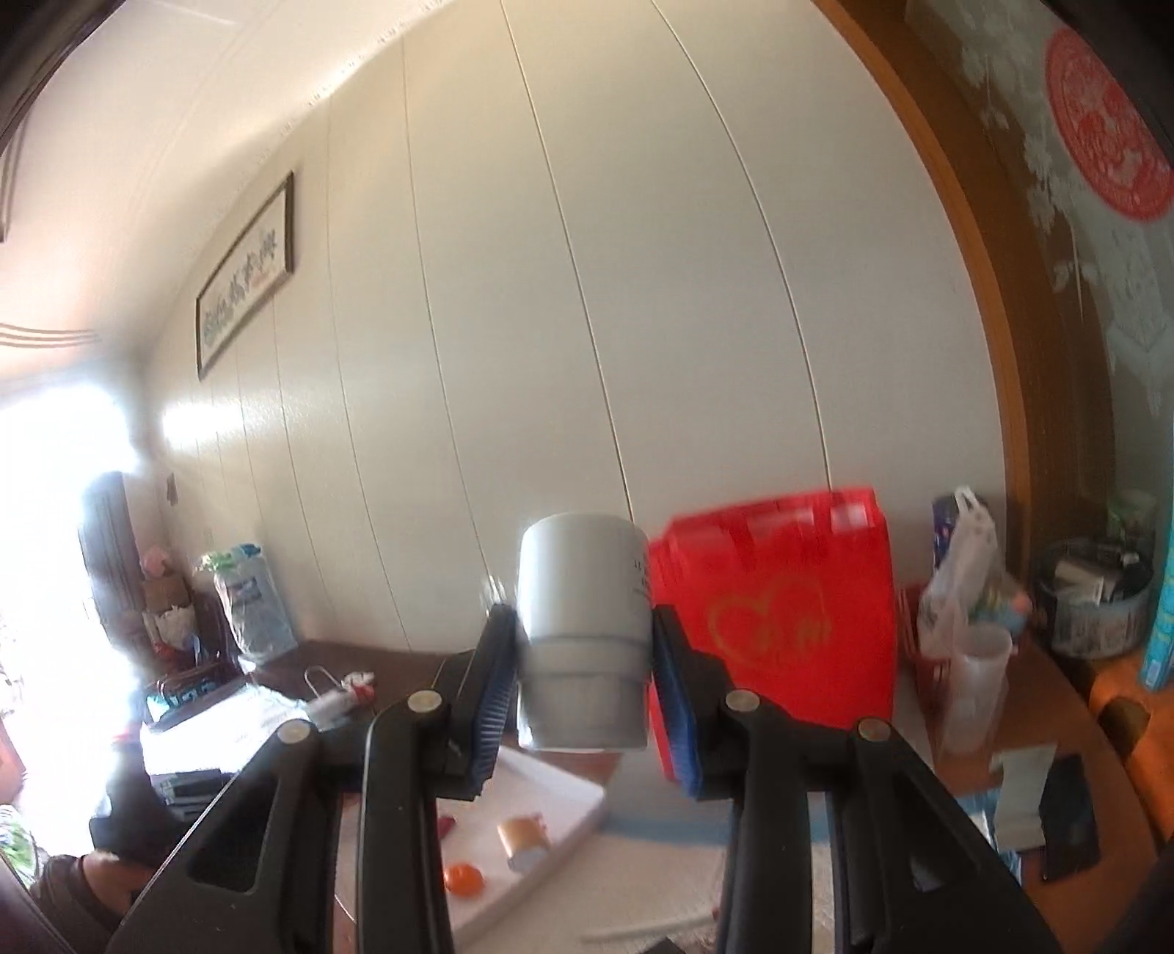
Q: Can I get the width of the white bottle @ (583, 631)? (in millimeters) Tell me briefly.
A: To grasp the white bottle @ (583, 631), the gripper must open about 31 millimeters.
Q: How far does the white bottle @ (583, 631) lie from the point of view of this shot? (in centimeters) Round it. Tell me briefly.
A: Seen from the camera, the white bottle @ (583, 631) lies at a depth of 10 centimeters.
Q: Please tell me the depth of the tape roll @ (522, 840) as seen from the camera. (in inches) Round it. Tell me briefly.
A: The distance from the camera to the tape roll @ (522, 840) is 14 inches.
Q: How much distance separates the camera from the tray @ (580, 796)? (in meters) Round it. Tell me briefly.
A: The estimated depth of the tray @ (580, 796) from the camera is 0.45 meters.
